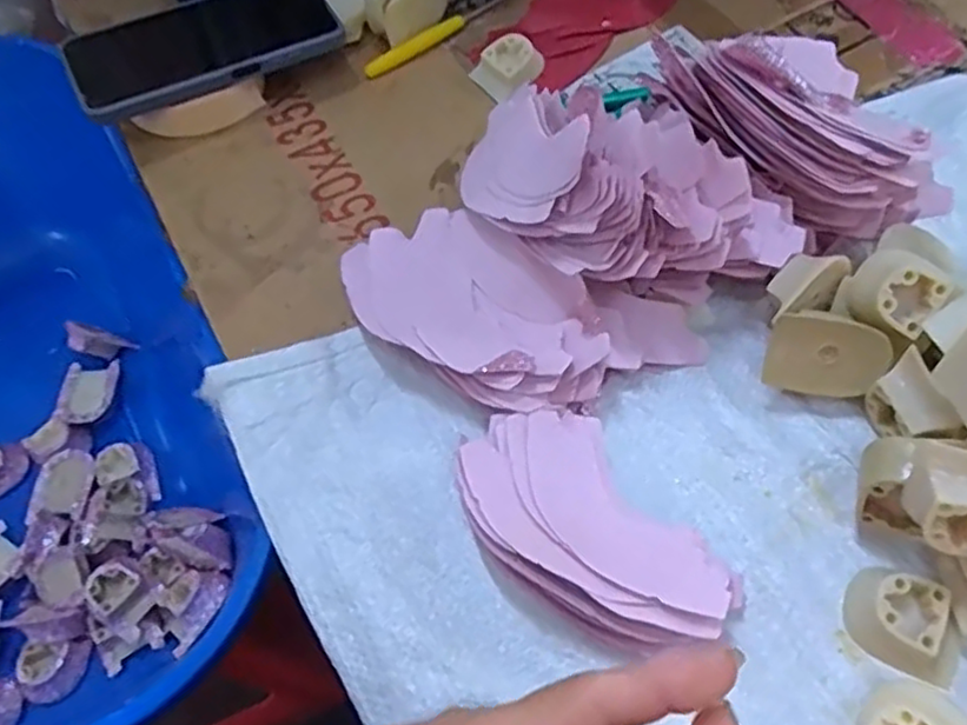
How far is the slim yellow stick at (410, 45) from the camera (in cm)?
53.2
